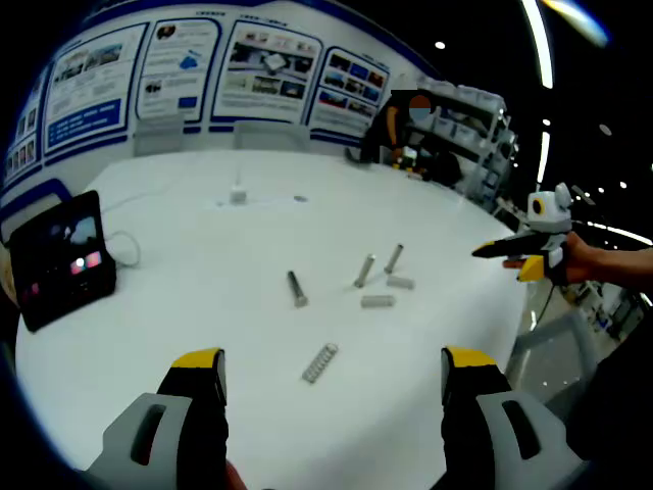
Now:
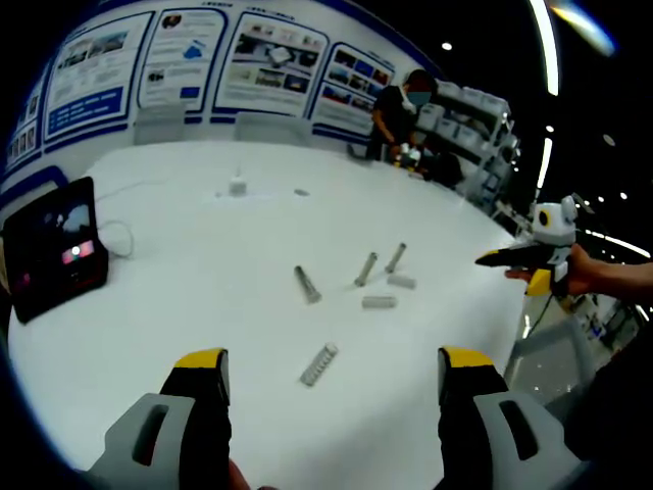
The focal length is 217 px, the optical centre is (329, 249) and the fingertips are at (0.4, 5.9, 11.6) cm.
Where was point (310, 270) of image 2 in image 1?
[301, 275]
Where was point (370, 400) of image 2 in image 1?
[371, 397]
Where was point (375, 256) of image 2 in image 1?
[373, 259]
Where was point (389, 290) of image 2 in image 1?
[387, 290]
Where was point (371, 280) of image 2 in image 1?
[370, 281]
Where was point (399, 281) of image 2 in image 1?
[397, 282]
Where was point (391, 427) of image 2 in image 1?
[394, 427]
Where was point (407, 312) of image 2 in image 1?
[406, 311]
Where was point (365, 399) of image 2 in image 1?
[366, 396]
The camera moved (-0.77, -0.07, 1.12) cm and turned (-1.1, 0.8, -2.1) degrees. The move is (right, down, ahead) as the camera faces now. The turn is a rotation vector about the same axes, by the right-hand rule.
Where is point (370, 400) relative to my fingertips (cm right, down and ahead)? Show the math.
In image 1: (371, 397)
Lens distortion: too large to triangulate
Depth ~ 18.0 cm
Right of the camera ~ 4.2 cm
Down from the camera ~ 15.4 cm
From the fingertips = (right, down, depth) - fingertips = (4.2, 15.4, 18.0) - (0.4, 5.9, 11.6) = (3.8, 9.5, 6.4) cm
Between the fingers? no
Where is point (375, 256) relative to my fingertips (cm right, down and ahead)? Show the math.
In image 1: (373, 259)
Lens distortion: small
With the camera's turn undone = (373, 259) rotated by (1.1, -0.8, 2.1) degrees = (370, 256)
Disparity in x = 370 - 375 = -5 px, too small to triangulate
Depth ~ 29.3 cm
Right of the camera = (x - centre x) * depth / focal length = (375 - 329) * 29.3 / 217 = 6.2 cm
Down from the camera = (y - centre y) * depth / focal length = (256 - 249) * 29.3 / 217 = 0.9 cm
From the fingertips = (right, down, depth) - fingertips = (6.2, 0.9, 29.3) - (0.4, 5.9, 11.6) = (5.8, -5.0, 17.7) cm
Between the fingers? no
